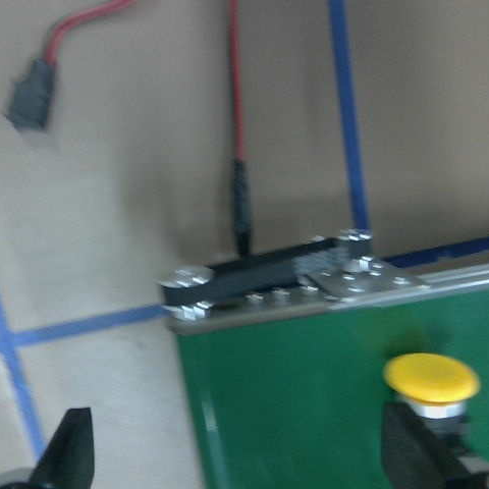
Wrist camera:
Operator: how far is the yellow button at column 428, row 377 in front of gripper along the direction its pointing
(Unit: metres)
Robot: 0.077m.
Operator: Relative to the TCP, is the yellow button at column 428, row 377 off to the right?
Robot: Yes.
